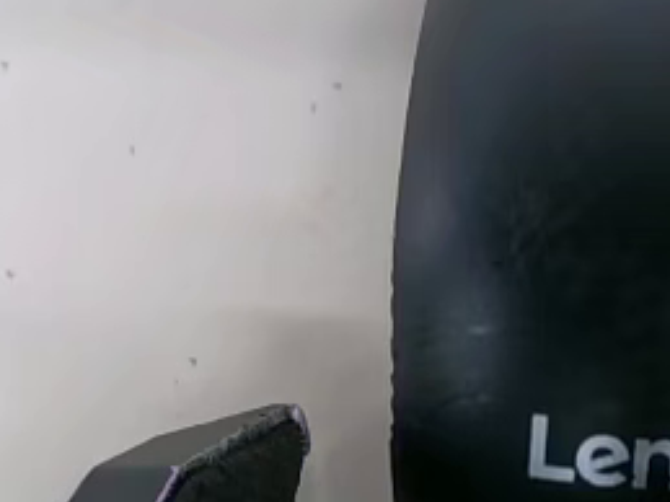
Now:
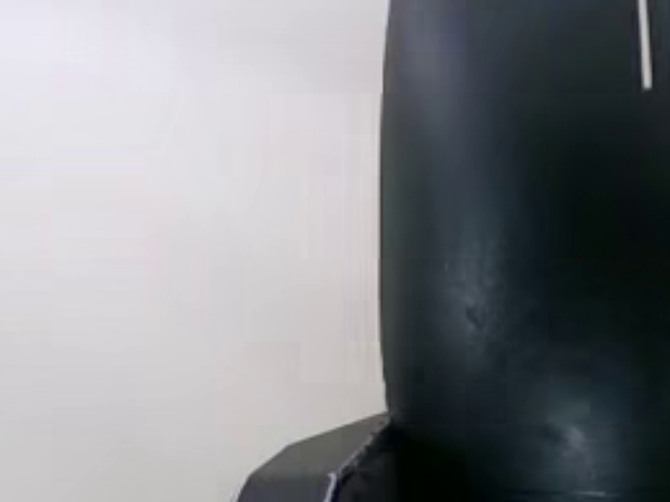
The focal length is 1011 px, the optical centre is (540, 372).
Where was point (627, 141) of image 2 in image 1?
moved
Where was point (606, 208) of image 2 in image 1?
moved
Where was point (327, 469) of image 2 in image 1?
on the gripper
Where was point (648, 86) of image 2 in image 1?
moved
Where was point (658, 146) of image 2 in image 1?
moved
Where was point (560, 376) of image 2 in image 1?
moved
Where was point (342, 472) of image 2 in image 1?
on the gripper
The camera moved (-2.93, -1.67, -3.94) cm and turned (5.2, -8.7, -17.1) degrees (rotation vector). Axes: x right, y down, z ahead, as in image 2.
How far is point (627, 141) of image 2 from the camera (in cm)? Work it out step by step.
In image 1: it moved, so can't triangulate
Depth ≈ 8.6 cm
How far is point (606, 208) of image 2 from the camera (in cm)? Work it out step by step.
In image 1: it moved, so can't triangulate
Depth ≈ 8.5 cm
